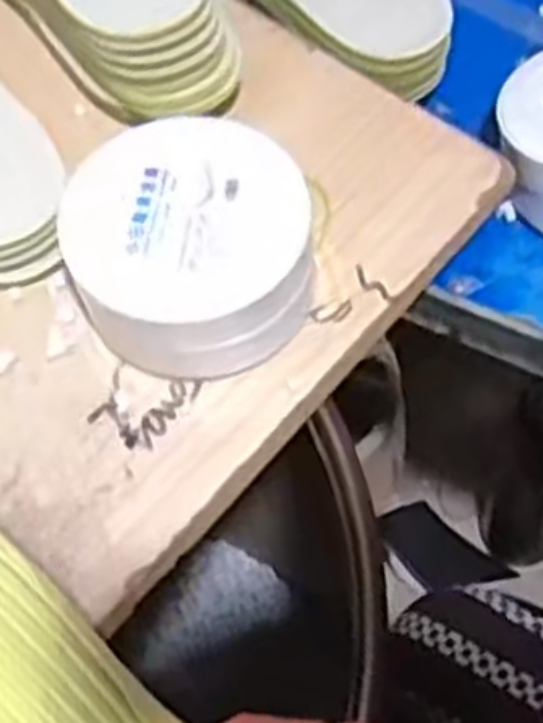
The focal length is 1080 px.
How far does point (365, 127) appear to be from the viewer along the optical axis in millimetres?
550

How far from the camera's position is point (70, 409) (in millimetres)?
477

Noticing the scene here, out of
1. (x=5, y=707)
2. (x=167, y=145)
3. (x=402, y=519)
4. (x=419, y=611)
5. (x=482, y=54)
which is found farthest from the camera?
(x=402, y=519)

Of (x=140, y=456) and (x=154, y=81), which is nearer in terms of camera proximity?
(x=140, y=456)

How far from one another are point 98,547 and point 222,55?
243 mm

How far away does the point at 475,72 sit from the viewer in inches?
25.67

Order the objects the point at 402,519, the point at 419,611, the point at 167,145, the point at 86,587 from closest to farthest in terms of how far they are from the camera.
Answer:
the point at 86,587 → the point at 167,145 → the point at 419,611 → the point at 402,519

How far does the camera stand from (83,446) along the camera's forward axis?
1.531ft

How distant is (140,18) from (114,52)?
0.022 meters

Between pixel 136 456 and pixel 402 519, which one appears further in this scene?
pixel 402 519

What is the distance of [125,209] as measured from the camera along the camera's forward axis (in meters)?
0.463

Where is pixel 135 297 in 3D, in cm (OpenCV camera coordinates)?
(-5.4, -2.5, 44.4)

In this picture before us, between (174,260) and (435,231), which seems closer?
(174,260)

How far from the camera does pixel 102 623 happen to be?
42.9cm

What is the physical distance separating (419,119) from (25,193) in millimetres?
193

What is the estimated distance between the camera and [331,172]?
1.773 ft

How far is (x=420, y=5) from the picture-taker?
58.8 cm

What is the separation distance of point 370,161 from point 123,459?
19.4cm

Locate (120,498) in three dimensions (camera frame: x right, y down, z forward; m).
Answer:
(-0.062, 0.057, 0.452)

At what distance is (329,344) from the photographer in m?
0.484

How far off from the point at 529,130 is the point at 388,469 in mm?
579

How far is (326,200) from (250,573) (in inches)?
17.64

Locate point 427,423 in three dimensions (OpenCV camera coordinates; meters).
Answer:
(0.193, 0.077, 1.331)
